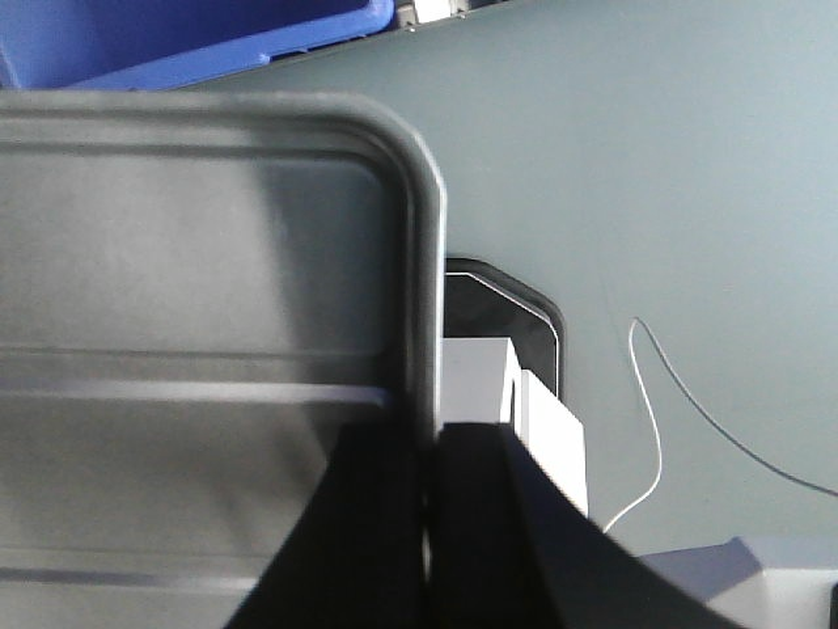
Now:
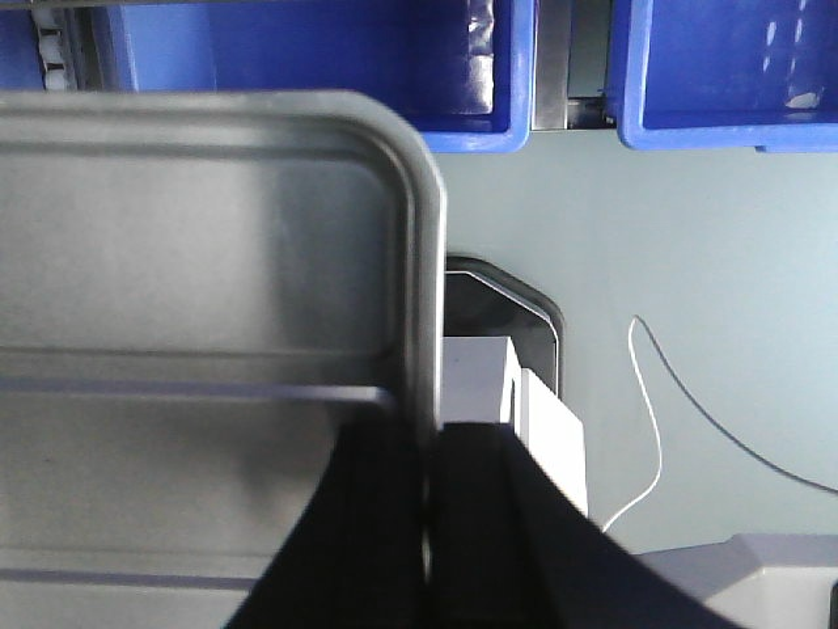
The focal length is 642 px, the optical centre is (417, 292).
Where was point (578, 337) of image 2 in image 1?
[577, 332]
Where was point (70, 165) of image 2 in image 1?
moved
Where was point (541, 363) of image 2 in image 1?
[541, 364]
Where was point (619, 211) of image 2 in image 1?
[618, 204]
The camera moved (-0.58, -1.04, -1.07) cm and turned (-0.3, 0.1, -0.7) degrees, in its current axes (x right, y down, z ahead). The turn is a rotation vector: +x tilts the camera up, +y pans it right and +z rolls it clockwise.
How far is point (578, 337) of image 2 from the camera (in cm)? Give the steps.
In image 1: (577, 332)
Lens distortion: small
Without the rotation = (577, 332) rotated by (0.3, -0.1, 0.7) degrees = (575, 331)
Parallax in y = 331 - 337 = -6 px, too small to triangulate
Estimated depth: about 102.1 cm
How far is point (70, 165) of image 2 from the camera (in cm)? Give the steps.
In image 1: it moved, so can't triangulate
Estimated depth: about 11.6 cm
